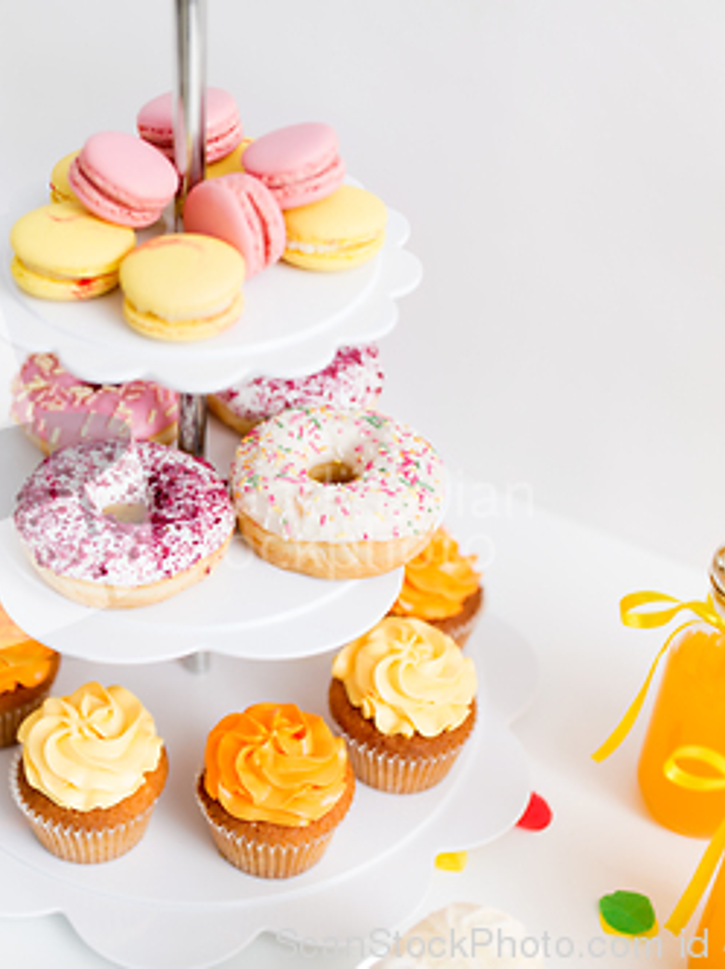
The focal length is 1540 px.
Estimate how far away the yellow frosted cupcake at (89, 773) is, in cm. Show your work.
Endpoints: (89, 681), (88, 863)
Real size ≈ 7.2 cm
Size in pixels = √((89 − 88)² + (863 − 681)²) = 182 px
Depth = focal length × real size ÷ size in pixels = 1540 × 7.2 ÷ 182 = 60.9 cm
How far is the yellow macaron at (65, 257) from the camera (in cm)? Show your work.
Endpoints: (10, 243), (136, 243)
Real size ≈ 4.5 cm
Size in pixels = 136 − 10 = 126 px
Depth = focal length × real size ÷ size in pixels = 1540 × 4.5 ÷ 126 = 55.0 cm
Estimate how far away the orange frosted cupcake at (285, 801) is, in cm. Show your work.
Endpoints: (275, 703), (275, 878)
Real size ≈ 6.9 cm
Size in pixels = 878 − 703 = 175 px
Depth = focal length × real size ÷ size in pixels = 1540 × 6.9 ÷ 175 = 60.7 cm
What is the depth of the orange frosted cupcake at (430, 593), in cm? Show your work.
Endpoints: (442, 526), (401, 616)
Real size ≈ 4.4 cm
Size in pixels = √((442 − 401)² + (616 − 526)²) = 99 px
Depth = focal length × real size ÷ size in pixels = 1540 × 4.4 ÷ 99 = 68.4 cm
